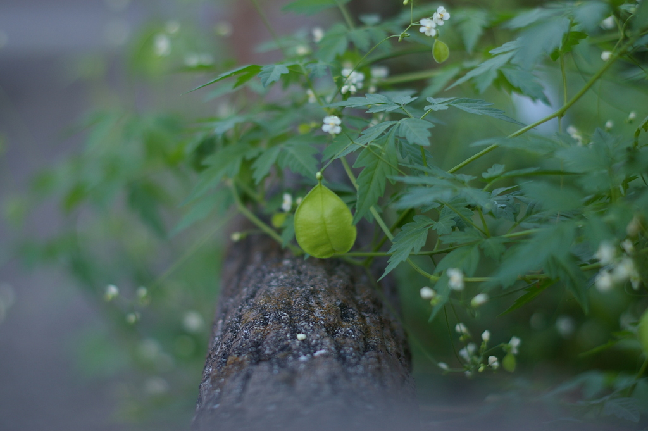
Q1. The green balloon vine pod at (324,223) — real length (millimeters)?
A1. It's about 34 millimeters long.

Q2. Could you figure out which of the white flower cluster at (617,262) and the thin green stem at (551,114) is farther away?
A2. Looks like the thin green stem.

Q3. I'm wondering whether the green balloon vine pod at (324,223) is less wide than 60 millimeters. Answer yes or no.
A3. yes

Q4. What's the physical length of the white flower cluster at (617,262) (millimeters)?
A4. I make the white flower cluster at (617,262) about 27 millimeters.

